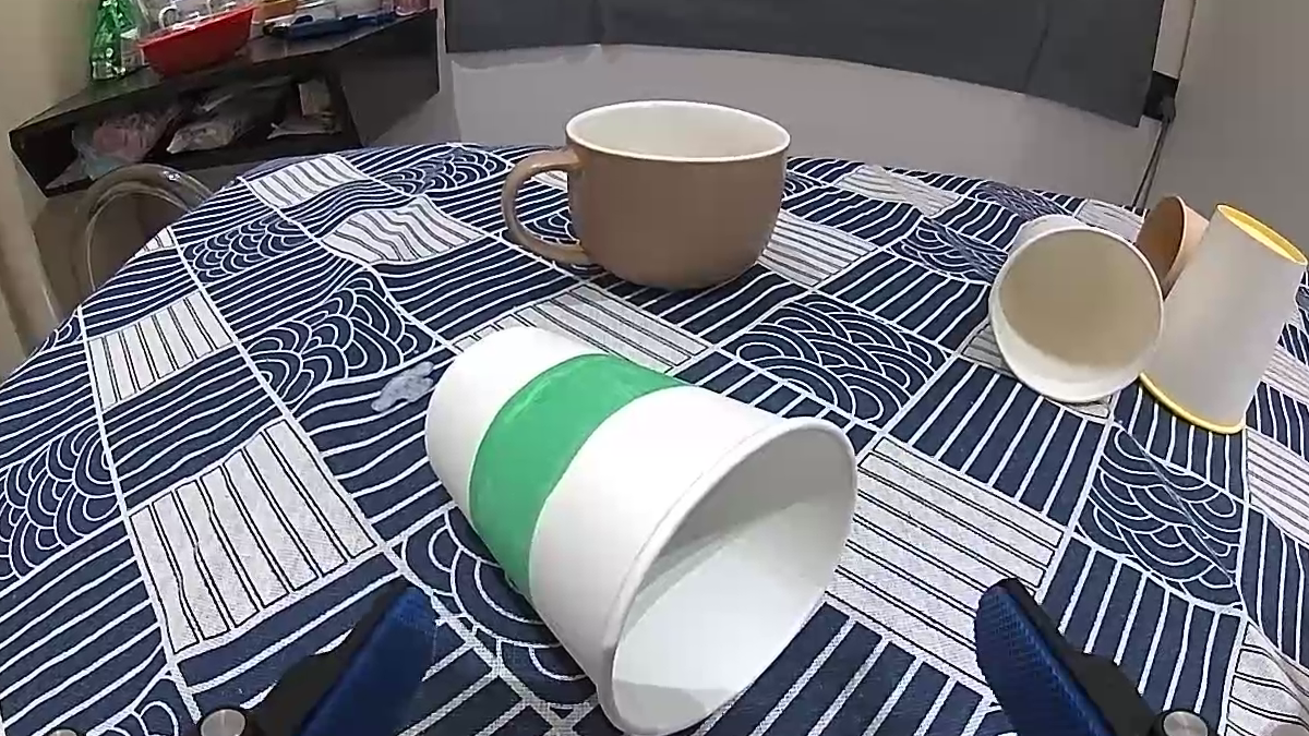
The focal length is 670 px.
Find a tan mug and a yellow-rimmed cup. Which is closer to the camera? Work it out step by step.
Tan mug: pixel (675, 186), depth ≈ 25.1 cm
Yellow-rimmed cup: pixel (1233, 299), depth ≈ 22.7 cm
Comparison: 22.7 < 25.1
Answer: yellow-rimmed cup
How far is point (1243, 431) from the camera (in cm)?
25.6
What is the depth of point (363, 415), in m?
0.217
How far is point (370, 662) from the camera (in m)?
0.083
